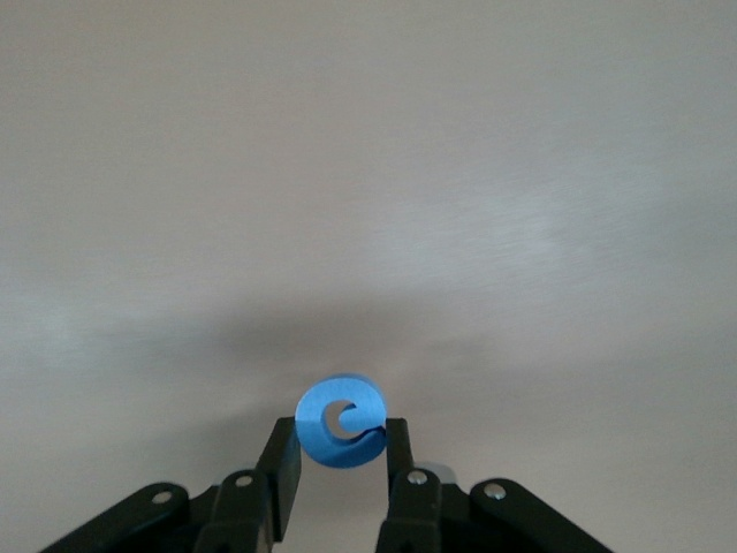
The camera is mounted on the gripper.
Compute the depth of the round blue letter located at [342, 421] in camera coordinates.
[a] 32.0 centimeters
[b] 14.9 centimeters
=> b
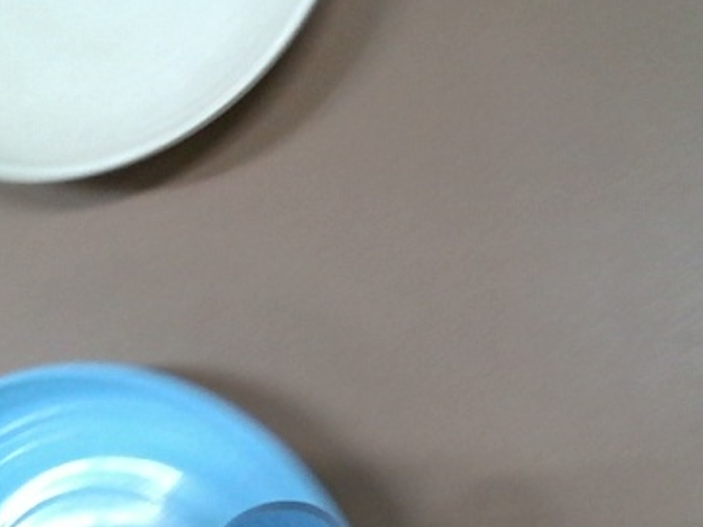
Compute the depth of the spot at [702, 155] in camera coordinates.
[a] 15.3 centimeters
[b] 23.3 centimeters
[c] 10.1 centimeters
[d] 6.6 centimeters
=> b
